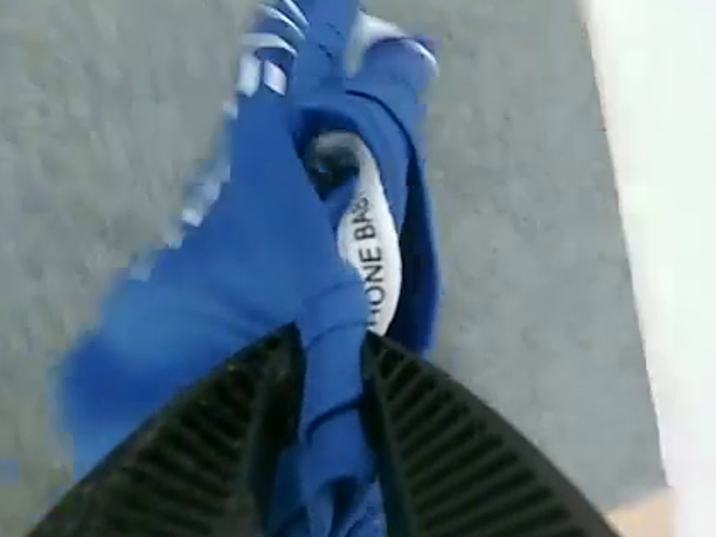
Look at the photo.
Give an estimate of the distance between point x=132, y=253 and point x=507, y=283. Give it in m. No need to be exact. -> 0.21
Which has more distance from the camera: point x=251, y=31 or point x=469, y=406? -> point x=251, y=31
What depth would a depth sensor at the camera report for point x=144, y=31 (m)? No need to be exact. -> 0.36
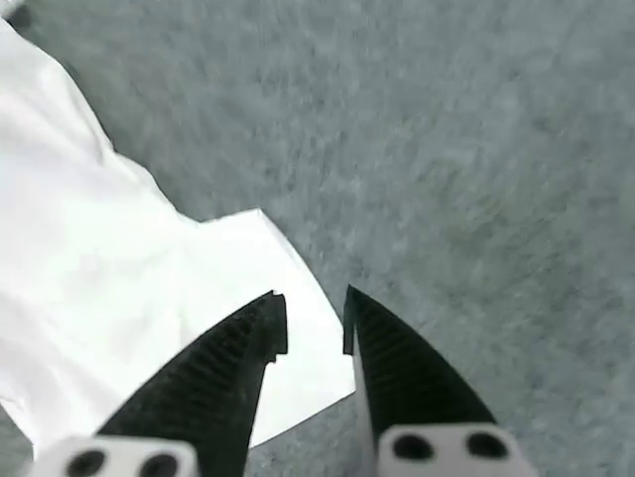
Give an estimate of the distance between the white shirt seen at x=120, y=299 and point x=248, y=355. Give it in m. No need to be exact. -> 0.14
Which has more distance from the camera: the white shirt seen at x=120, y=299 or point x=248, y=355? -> white shirt seen at x=120, y=299
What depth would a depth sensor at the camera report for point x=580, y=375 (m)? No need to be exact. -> 0.27
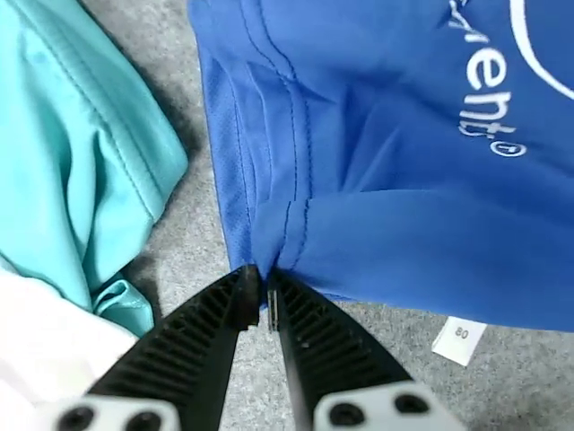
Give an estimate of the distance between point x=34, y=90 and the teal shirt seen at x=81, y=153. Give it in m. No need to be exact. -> 0.03
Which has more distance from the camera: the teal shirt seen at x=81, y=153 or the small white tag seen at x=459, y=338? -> small white tag
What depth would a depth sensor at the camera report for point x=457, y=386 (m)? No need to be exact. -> 0.22
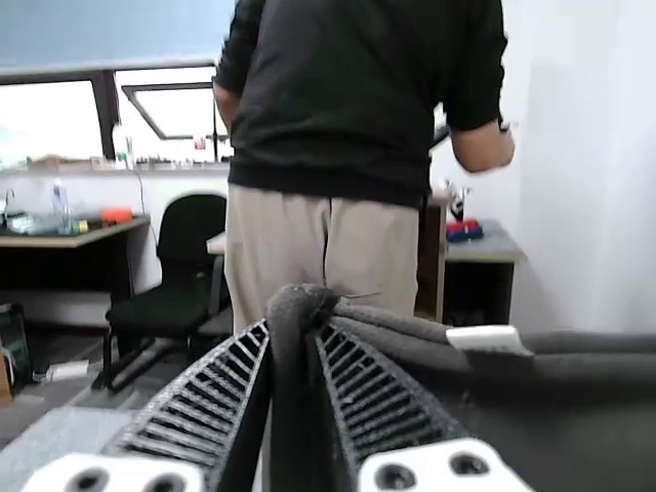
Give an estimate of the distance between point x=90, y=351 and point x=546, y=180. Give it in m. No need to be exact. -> 2.23
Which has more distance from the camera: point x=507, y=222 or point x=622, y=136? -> point x=507, y=222
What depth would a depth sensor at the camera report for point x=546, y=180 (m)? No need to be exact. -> 1.48
